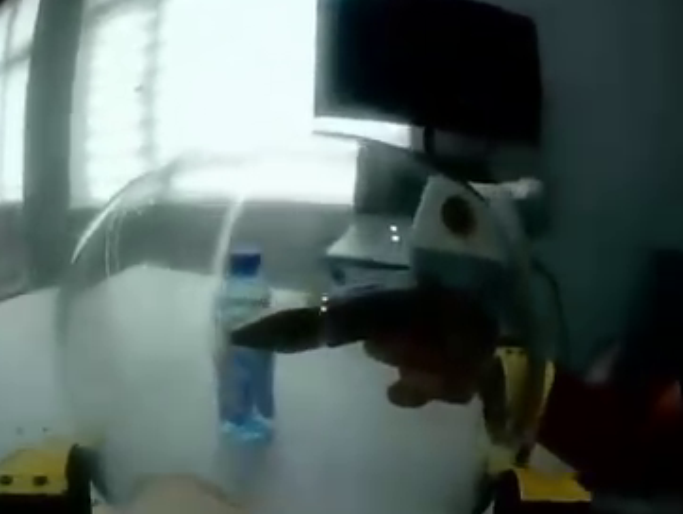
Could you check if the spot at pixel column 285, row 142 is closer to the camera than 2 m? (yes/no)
Yes.

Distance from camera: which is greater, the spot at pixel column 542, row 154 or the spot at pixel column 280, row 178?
The spot at pixel column 280, row 178.

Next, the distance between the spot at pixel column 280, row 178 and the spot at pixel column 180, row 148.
Around 0.50 m.

